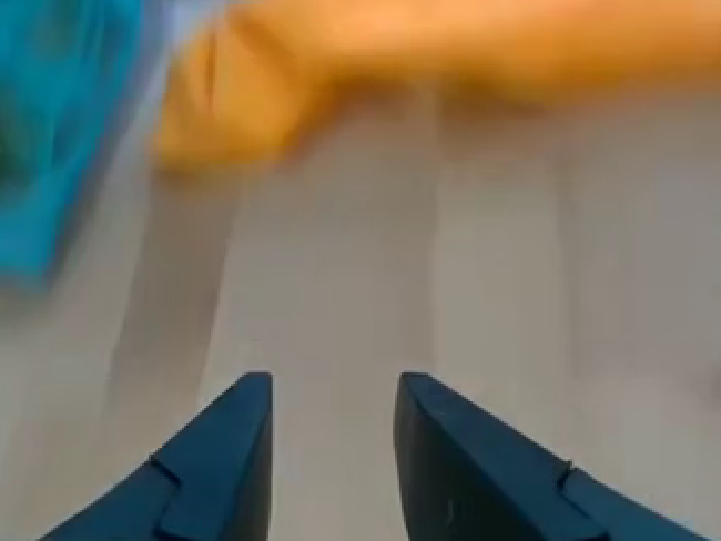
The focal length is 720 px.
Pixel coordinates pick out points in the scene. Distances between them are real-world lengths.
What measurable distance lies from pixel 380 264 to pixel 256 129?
0.303ft

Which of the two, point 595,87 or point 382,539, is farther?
point 595,87

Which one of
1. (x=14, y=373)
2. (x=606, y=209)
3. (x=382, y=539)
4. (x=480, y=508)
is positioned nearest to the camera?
(x=480, y=508)

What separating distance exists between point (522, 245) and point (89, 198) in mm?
218

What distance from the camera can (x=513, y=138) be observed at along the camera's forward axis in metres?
0.300

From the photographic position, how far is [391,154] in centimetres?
31.5

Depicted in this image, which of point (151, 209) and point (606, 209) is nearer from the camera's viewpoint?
point (606, 209)

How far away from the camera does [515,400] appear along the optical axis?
24.4 centimetres

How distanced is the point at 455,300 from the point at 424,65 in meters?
0.105

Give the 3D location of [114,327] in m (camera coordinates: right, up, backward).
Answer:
(-0.111, -0.025, -0.312)

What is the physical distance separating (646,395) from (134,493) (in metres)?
0.201

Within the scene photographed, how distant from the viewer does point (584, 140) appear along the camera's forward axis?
29.0 cm

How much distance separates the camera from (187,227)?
32.8cm

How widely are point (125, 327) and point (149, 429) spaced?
5.3cm

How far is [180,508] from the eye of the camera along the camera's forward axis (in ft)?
0.208

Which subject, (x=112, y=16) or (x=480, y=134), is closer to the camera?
(x=480, y=134)

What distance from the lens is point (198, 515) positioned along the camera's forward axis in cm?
6.2

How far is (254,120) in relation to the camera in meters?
0.328

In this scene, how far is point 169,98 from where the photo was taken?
364mm

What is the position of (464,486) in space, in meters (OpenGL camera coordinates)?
(0.011, -0.023, -0.079)

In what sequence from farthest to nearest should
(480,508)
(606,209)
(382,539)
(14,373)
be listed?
(14,373) → (606,209) → (382,539) → (480,508)

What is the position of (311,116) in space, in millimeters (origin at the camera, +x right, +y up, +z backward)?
(-24, 71, -333)

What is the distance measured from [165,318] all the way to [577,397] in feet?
0.555
